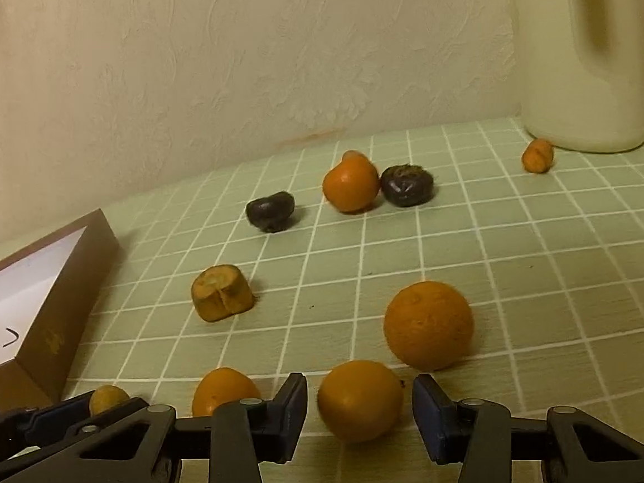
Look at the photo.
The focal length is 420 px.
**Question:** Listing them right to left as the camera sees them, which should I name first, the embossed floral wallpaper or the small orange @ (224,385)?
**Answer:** the small orange

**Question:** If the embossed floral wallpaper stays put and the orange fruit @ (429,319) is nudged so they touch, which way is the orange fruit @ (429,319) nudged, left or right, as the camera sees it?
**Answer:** left

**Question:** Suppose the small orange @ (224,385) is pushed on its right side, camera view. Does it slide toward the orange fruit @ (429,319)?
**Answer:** no

